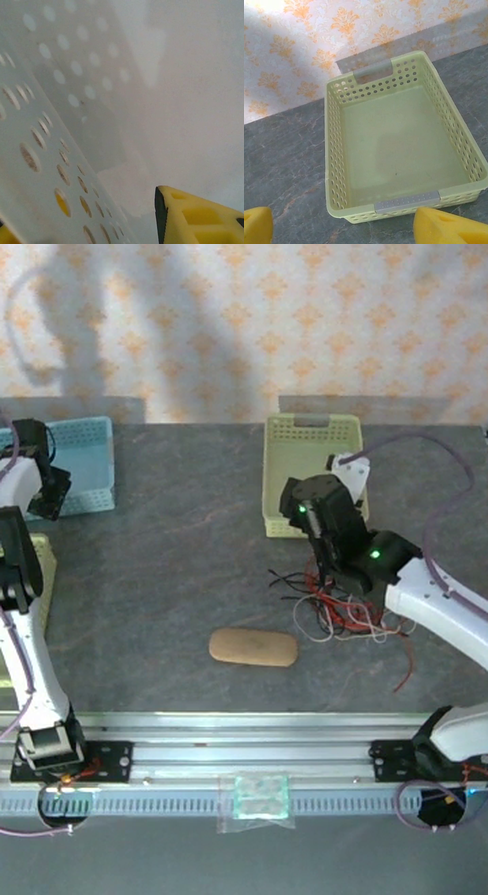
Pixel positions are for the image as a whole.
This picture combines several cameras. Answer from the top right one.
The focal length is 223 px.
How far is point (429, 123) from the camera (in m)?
0.420
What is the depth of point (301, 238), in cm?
37.5
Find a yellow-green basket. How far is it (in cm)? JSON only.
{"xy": [332, 142], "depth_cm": 38.8}
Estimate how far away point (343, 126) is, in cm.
48.5
